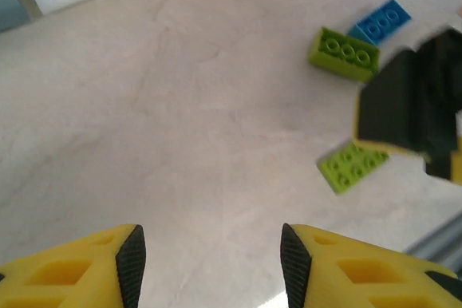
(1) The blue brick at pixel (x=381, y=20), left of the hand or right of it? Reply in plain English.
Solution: To reach the blue brick at pixel (x=381, y=20), the hand has to go right.
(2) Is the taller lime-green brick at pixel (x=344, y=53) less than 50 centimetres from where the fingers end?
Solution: yes
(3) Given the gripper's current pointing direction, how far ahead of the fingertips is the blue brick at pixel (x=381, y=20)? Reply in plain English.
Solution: The axial distance from the jaws to the blue brick at pixel (x=381, y=20) is 26.8 centimetres.
